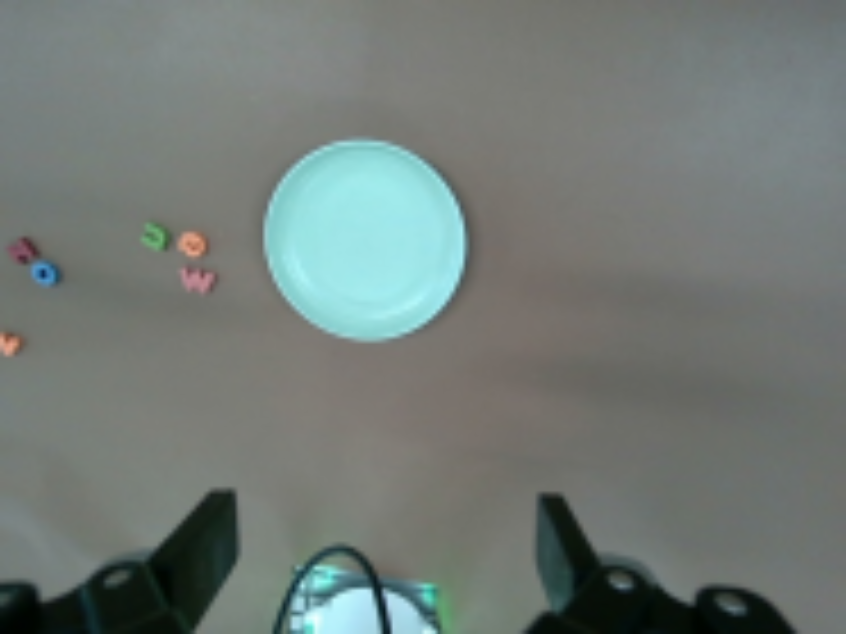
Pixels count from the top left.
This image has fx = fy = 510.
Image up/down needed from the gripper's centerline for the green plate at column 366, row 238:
up
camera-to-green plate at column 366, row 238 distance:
0.52 m
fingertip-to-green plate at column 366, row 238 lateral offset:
0.05 m left
